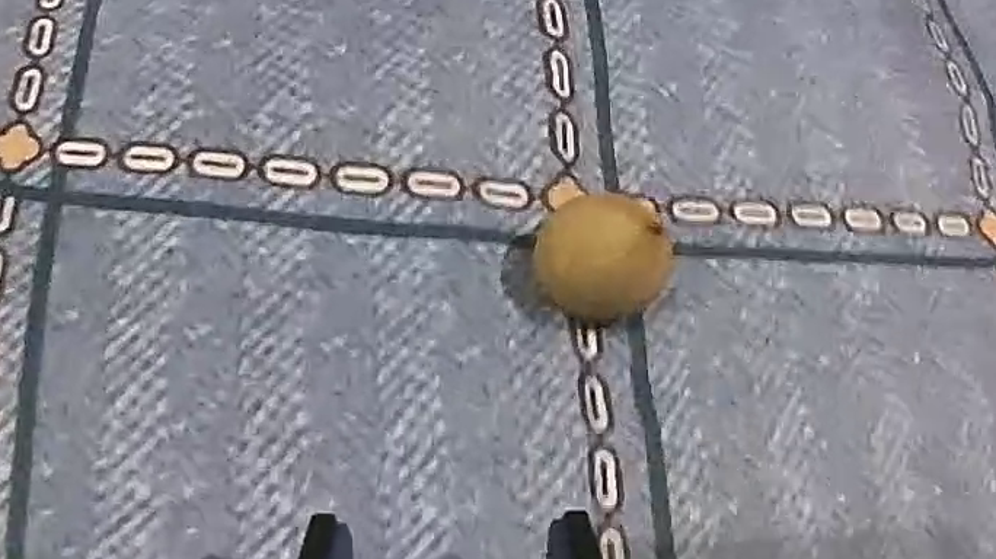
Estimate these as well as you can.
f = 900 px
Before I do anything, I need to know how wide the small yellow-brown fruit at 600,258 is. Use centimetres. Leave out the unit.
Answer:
3
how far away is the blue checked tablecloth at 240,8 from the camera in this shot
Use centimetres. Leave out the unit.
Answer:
21
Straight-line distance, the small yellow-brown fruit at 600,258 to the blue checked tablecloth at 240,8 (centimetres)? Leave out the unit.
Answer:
11
